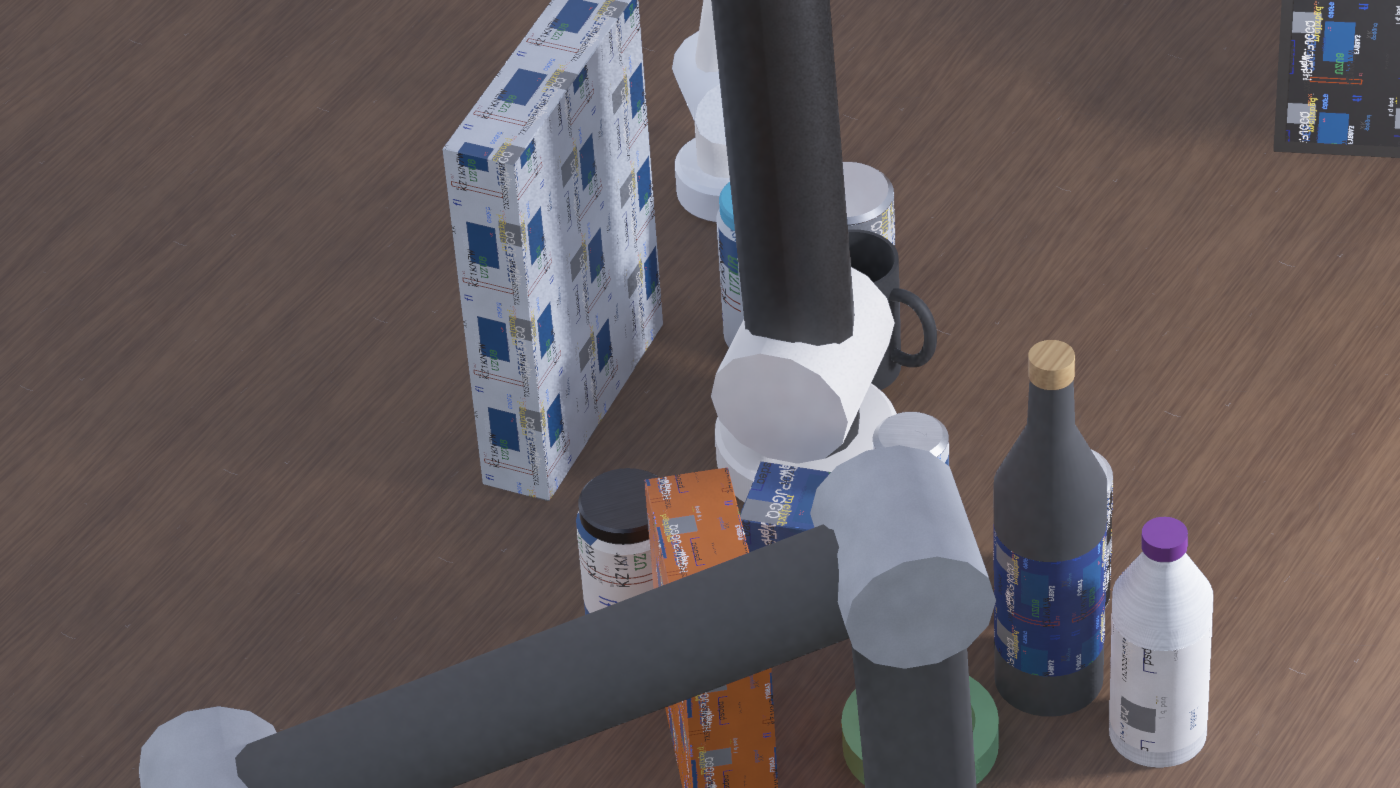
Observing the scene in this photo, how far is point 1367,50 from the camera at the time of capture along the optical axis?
9.912ft

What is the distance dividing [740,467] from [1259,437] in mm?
388

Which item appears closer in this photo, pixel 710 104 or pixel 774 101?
pixel 774 101

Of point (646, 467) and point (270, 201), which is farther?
point (270, 201)

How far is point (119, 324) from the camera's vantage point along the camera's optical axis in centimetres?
317.2

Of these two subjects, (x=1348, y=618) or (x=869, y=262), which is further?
(x=869, y=262)

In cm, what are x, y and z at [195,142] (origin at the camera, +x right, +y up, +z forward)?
(-41.4, 20.6, 333.7)

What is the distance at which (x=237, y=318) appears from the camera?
10.401 feet

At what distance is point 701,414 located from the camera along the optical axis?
10.040 ft

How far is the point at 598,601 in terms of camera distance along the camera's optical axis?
2837 mm

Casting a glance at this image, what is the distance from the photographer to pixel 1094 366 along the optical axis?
307.7 cm

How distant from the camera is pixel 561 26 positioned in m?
2.90

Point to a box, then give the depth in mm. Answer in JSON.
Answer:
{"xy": [555, 240], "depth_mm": 2888}

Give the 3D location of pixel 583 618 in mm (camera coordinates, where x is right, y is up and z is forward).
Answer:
(-60, -115, 2083)

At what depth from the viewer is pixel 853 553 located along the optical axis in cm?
202.8

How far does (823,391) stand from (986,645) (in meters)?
0.21

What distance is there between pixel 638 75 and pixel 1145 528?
550 millimetres

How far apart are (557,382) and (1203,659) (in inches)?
21.01
